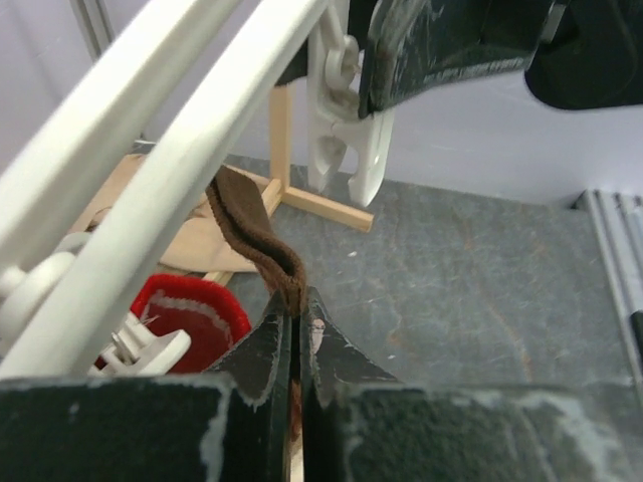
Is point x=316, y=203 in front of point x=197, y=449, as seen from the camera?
No
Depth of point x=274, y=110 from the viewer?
About 0.500 metres
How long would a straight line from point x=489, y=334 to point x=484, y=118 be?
About 0.292 metres
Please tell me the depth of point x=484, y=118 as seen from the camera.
About 0.603 metres
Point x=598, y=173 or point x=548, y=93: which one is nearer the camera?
Point x=548, y=93
